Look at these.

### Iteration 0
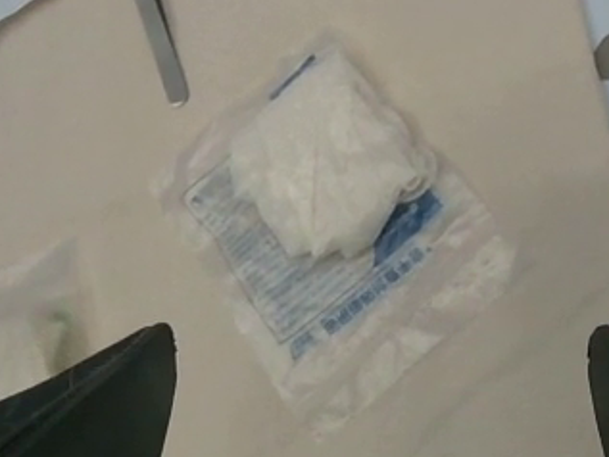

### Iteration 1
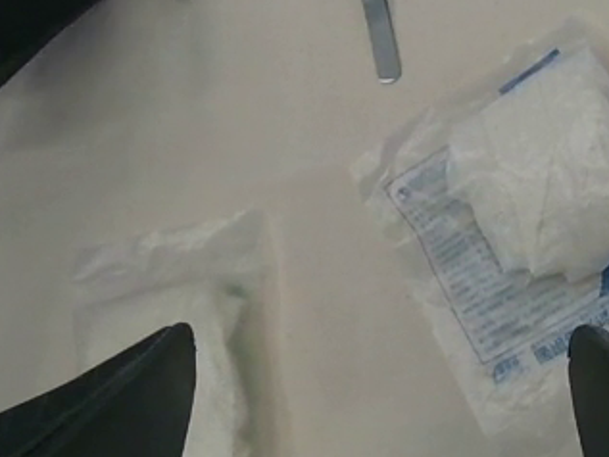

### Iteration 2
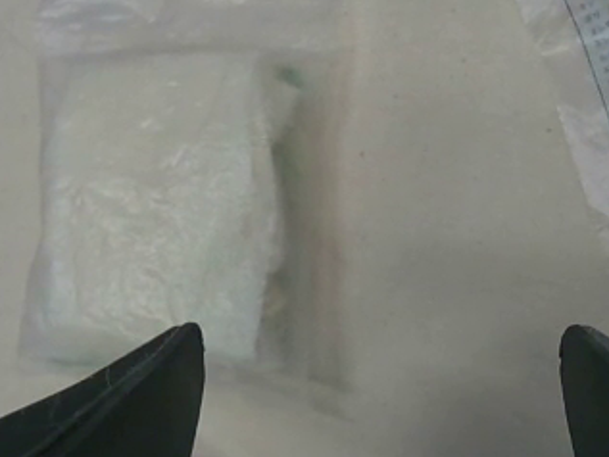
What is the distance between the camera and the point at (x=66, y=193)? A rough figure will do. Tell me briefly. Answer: I'd estimate 22 cm.
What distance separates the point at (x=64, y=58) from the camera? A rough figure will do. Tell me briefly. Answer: Roughly 25 cm.
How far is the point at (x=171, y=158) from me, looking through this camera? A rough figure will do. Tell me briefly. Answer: That's 21 cm.
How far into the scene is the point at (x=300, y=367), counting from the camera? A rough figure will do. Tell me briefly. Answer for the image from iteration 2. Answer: It's about 21 cm away.
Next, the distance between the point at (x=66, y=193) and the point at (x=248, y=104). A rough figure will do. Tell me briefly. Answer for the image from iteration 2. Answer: Best guess: 6 cm.
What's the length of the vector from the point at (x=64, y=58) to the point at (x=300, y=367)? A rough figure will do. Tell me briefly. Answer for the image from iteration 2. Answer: My estimate is 12 cm.
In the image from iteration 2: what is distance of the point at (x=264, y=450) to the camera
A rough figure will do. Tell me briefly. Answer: Looks like 21 cm.
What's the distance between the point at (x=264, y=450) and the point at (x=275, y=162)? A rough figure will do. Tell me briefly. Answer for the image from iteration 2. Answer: Somewhere around 8 cm.
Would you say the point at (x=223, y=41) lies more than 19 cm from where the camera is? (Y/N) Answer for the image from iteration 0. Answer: Y
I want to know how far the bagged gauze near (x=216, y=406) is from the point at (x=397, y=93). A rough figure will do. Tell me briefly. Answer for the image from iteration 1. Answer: My estimate is 14 cm.
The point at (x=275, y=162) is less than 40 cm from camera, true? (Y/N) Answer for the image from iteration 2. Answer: Y
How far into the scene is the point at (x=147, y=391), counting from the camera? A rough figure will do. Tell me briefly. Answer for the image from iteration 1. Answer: 12 cm.
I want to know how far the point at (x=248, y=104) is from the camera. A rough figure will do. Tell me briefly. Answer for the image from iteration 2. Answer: 21 cm or so.
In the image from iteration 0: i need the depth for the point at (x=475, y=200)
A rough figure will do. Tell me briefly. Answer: Depth: 27 cm.
